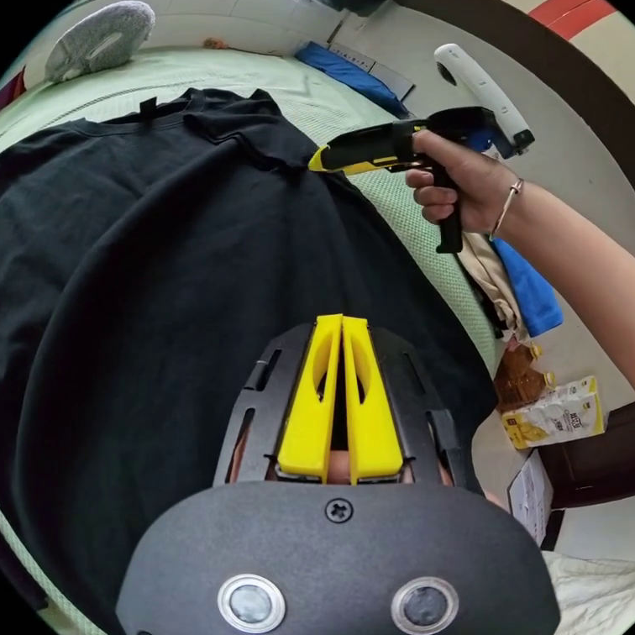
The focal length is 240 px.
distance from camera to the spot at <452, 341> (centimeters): 24
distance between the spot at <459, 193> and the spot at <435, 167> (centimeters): 3
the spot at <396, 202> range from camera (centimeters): 34
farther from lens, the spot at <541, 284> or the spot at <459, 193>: spot at <541, 284>
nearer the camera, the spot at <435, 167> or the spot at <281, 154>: spot at <435, 167>
